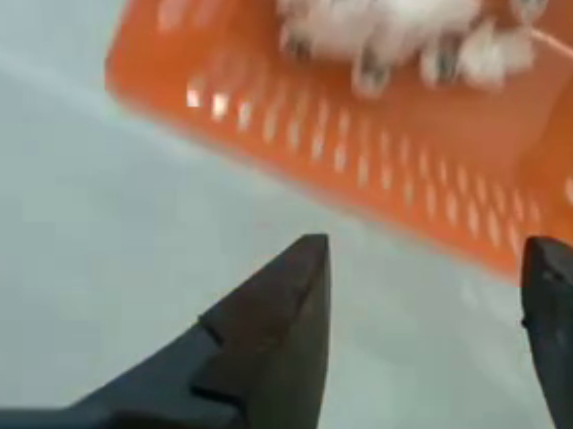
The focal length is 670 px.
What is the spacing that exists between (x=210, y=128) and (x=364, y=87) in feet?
0.193

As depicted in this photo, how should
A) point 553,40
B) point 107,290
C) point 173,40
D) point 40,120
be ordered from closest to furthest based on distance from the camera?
point 173,40 < point 553,40 < point 40,120 < point 107,290

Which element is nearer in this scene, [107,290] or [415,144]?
[415,144]

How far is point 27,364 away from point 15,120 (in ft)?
0.299

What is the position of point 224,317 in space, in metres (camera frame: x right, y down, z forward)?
(-0.007, 0.012, 0.079)

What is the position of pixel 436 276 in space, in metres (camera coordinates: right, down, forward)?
(0.055, 0.022, 0.240)

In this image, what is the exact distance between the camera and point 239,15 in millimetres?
201

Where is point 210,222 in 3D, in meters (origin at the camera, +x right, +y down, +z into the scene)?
(-0.025, 0.002, 0.236)

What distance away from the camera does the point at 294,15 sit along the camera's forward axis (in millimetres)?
197

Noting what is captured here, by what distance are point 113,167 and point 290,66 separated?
0.228 ft

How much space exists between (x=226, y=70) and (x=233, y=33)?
0.052ft

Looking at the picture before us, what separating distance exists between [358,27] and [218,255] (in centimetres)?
9.6

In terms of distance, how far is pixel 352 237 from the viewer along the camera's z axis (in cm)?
23.6

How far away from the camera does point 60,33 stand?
8.46 inches

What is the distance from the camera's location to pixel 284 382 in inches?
2.90

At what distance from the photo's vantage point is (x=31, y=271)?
24.6 cm

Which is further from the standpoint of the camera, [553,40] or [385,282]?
[385,282]

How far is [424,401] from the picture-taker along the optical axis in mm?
260

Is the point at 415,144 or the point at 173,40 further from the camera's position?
the point at 415,144

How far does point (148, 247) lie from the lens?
24.1 cm

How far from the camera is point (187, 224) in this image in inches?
9.31

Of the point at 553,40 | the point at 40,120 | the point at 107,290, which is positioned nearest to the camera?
the point at 553,40

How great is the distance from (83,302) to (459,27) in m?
0.160
